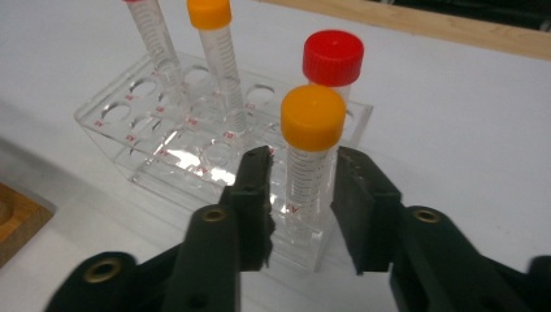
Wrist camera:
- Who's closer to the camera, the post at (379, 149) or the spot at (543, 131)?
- I don't see any post in this image.
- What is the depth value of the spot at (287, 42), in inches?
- 12.7 in.
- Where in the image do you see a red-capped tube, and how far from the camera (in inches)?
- (333, 57), 3.6 in
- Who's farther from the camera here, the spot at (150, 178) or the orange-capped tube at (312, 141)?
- The spot at (150, 178).
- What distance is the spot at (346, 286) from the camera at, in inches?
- 6.6 in.
